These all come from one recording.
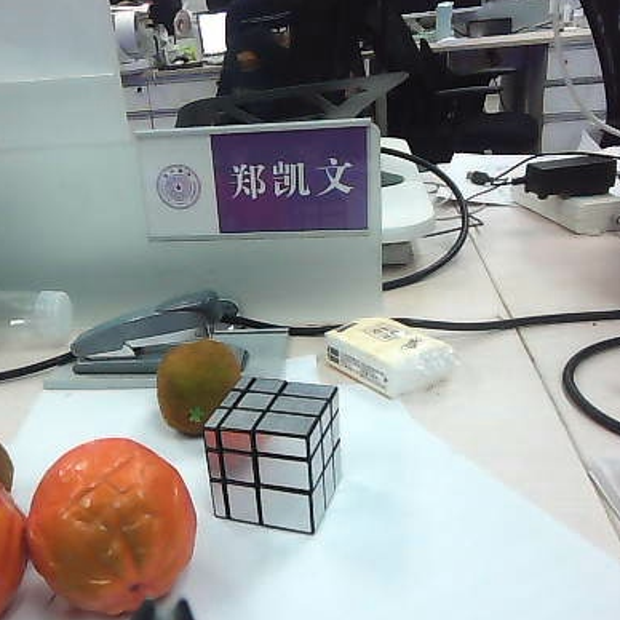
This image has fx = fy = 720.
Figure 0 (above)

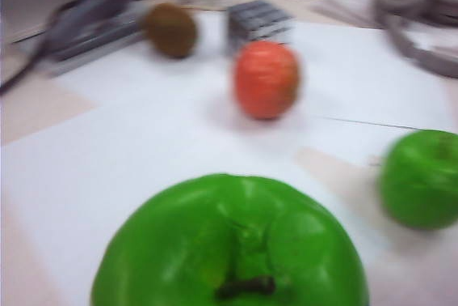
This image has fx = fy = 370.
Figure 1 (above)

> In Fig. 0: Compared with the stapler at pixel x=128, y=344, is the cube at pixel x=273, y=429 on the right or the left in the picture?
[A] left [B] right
[B] right
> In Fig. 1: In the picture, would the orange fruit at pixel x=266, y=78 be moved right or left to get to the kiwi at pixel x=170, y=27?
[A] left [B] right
[A] left
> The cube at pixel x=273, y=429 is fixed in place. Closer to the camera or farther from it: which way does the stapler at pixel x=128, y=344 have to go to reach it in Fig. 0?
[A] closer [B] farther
[A] closer
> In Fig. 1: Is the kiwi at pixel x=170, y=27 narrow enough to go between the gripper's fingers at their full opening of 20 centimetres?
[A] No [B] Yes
[B] Yes
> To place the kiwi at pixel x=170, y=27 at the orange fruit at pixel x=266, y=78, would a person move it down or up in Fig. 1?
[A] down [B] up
[A] down
